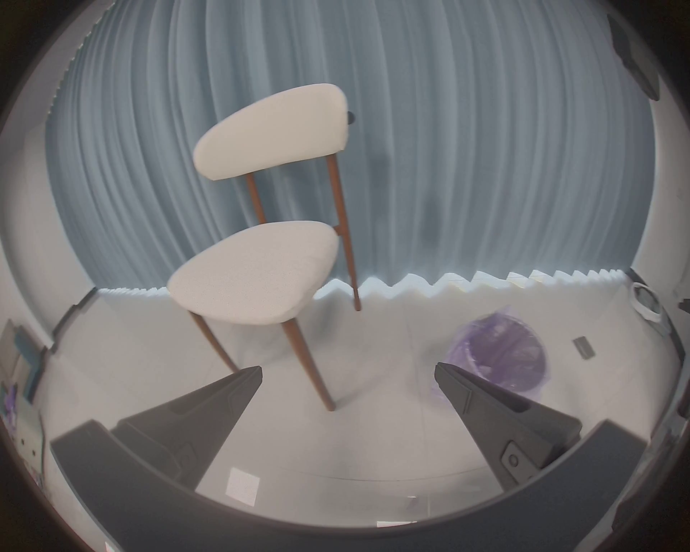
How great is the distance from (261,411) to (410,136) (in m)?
1.045

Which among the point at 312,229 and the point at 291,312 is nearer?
the point at 291,312

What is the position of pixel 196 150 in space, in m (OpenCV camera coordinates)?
(-0.435, -0.372, 0.385)

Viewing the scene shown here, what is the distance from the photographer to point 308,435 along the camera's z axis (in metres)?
0.438

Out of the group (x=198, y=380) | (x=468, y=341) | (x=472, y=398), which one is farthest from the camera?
(x=198, y=380)

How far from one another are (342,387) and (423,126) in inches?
36.17

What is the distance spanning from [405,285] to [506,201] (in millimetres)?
609

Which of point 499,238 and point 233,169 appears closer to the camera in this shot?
point 233,169

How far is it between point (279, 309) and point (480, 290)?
95.8cm

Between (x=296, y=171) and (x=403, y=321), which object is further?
(x=403, y=321)

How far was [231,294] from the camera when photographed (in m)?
0.286

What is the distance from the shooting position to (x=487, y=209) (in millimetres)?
599

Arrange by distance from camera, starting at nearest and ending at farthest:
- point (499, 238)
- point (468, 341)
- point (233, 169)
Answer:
point (468, 341), point (233, 169), point (499, 238)

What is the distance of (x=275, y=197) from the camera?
0.661m

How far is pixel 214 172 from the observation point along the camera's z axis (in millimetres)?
441

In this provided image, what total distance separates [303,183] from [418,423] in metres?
0.868

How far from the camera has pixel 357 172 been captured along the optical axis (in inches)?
24.06

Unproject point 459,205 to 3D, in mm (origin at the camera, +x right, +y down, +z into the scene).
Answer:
(470, -294, 659)

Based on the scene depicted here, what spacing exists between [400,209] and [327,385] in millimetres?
676

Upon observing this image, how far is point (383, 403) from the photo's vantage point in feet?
1.628

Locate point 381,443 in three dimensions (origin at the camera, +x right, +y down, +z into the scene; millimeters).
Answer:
(101, 459, 402)

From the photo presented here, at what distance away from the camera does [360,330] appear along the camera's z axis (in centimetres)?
73.0

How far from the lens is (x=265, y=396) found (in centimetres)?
53.9
